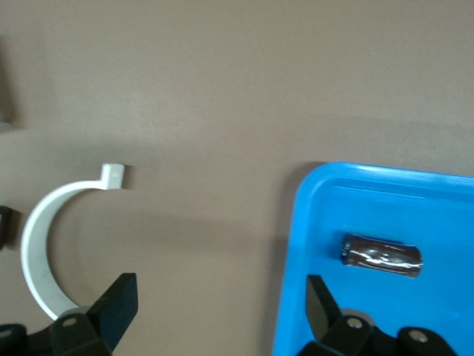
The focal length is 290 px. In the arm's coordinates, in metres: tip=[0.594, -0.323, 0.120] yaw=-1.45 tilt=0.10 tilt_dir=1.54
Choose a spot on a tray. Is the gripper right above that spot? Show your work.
Tray: pixel (422, 209)
Going straight down, the gripper lands at: (241, 234)
Offset right in the picture ≈ 0.169 m
Offset up in the picture ≈ 0.025 m
Picture right, in the arm's axes = (cos(yaw), sin(yaw)) = (cos(-1.45), sin(-1.45)) = (0.121, -0.993)
Picture up, in the arm's axes = (-sin(yaw), cos(yaw)) = (0.993, 0.121)
Move = offset right × picture right + offset up × picture up = 0.169 × (0.121, -0.993) + 0.025 × (0.993, 0.121) = (0.045, -0.165) m
Goal = tip + move = (0.594, -0.323) + (0.045, -0.165) = (0.639, -0.488) m
Length of the move = √(0.045² + (-0.165)²) = 0.171 m
Lined up (within 0.02 m)? 0.171 ≥ 0.02, so no
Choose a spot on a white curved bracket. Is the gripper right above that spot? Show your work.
White curved bracket: pixel (45, 289)
Going straight down, the gripper lands at: (241, 234)
Offset right in the picture ≈ -0.212 m
Offset up in the picture ≈ -0.060 m
Picture right, in the arm's axes = (cos(yaw), sin(yaw)) = (cos(-1.45), sin(-1.45)) = (0.121, -0.993)
Picture up, in the arm's axes = (-sin(yaw), cos(yaw)) = (0.993, 0.121)
Move = offset right × picture right + offset up × picture up = -0.212 × (0.121, -0.993) + (-0.060) × (0.993, 0.121) = (-0.085, 0.203) m
Goal = tip + move = (0.594, -0.323) + (-0.085, 0.203) = (0.509, -0.120) m
Length of the move = √((-0.085)² + 0.203²) = 0.220 m
Lined up (within 0.02 m)? 0.220 ≥ 0.02, so no
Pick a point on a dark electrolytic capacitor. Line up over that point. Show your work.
Dark electrolytic capacitor: pixel (387, 256)
Going straight down, the gripper lands at: (241, 234)
Offset right in the picture ≈ 0.130 m
Offset up in the picture ≈ -0.012 m
Picture right, in the arm's axes = (cos(yaw), sin(yaw)) = (cos(-1.45), sin(-1.45)) = (0.121, -0.993)
Picture up, in the arm's axes = (-sin(yaw), cos(yaw)) = (0.993, 0.121)
Move = offset right × picture right + offset up × picture up = 0.130 × (0.121, -0.993) + (-0.012) × (0.993, 0.121) = (0.004, -0.131) m
Goal = tip + move = (0.594, -0.323) + (0.004, -0.131) = (0.598, -0.454) m
Length of the move = √(0.004² + (-0.131)²) = 0.131 m
Lined up to begin with (within 0.02 m)? 0.131 ≥ 0.02, so no
